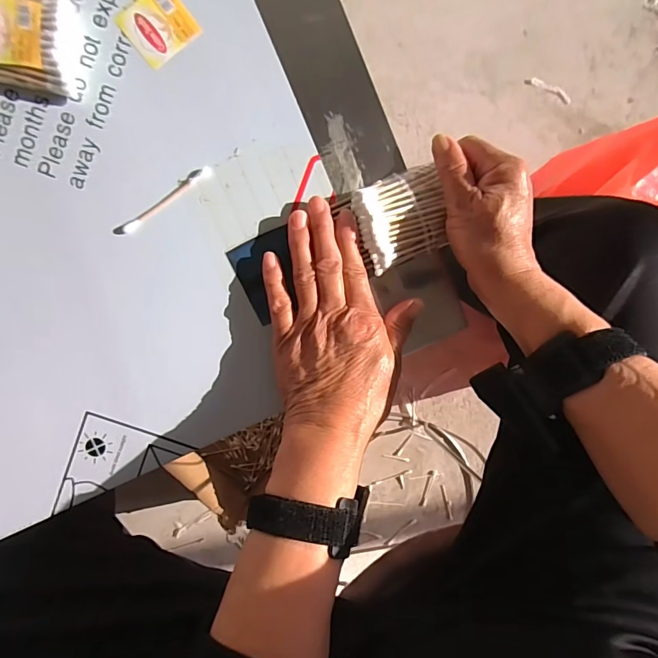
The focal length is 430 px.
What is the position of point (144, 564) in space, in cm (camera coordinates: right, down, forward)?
(-17.0, 21.8, 38.0)

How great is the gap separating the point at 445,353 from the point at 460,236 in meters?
0.528

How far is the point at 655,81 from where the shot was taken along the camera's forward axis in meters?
0.821

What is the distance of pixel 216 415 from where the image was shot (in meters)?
0.321

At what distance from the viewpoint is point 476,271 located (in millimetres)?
297

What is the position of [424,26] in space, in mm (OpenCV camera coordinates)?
(166, -518, 783)

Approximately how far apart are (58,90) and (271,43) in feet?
0.478

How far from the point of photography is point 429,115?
794 mm

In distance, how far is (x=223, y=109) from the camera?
31.4 cm

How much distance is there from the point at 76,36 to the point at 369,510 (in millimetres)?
762

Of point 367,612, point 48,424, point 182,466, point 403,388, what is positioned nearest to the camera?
point 367,612

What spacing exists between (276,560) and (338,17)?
0.364 m

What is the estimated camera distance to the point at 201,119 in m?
0.312

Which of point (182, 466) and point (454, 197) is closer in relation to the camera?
point (454, 197)

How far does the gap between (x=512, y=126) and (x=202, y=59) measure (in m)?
0.679

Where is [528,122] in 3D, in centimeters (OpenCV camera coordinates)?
(36.5, -37.3, 81.0)

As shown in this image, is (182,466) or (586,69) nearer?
(182,466)

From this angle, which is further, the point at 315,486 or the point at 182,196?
the point at 182,196

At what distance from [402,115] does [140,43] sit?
0.579 meters

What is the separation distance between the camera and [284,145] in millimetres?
319

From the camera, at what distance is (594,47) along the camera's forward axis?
81.2 cm

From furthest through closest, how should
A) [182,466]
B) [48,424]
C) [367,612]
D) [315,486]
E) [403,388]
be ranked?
[403,388] → [182,466] → [48,424] → [367,612] → [315,486]

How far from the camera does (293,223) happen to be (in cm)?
31.0
